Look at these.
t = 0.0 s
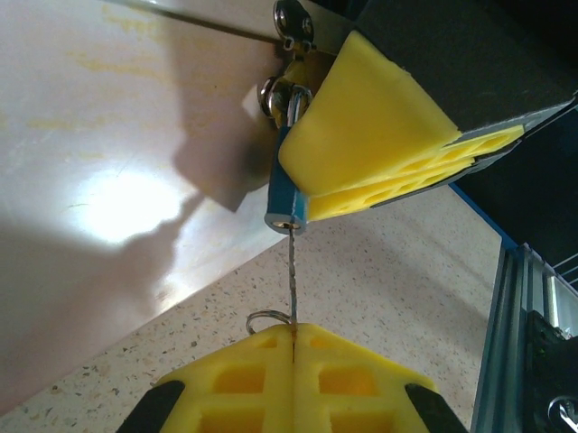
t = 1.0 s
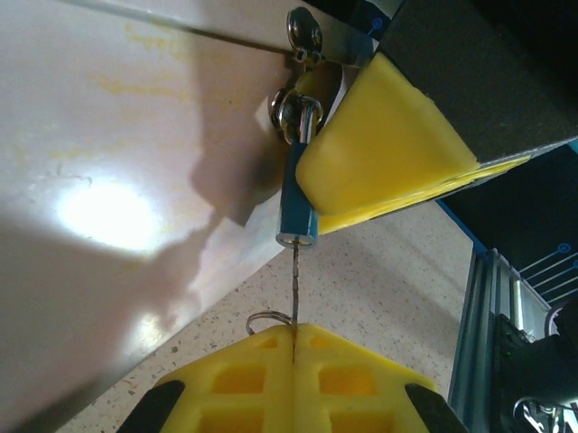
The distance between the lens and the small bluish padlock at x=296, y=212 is 9.0 cm.
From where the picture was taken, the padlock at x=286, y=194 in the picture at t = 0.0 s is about 9.2 cm away.
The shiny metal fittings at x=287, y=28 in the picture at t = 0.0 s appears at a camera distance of 9.6 cm.
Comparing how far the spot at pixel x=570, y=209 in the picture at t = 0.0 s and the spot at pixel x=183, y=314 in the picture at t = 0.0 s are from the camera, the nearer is the spot at pixel x=183, y=314 in the picture at t = 0.0 s.
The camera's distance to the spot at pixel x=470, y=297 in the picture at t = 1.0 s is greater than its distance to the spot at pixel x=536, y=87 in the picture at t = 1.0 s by 39.1 cm.
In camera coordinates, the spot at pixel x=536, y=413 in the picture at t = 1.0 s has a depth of 35.8 cm.
